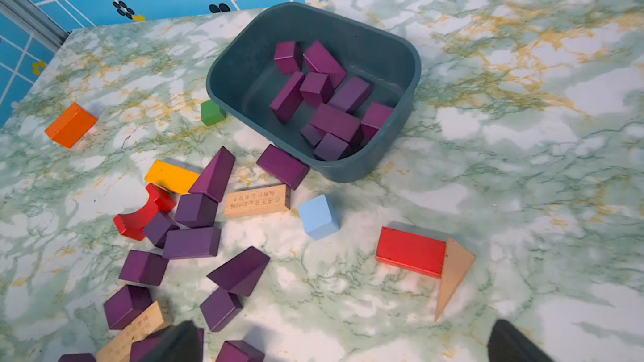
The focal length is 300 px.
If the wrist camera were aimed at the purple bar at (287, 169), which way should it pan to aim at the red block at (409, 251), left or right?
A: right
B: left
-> A
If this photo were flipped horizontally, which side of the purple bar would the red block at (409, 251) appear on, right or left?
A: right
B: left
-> B
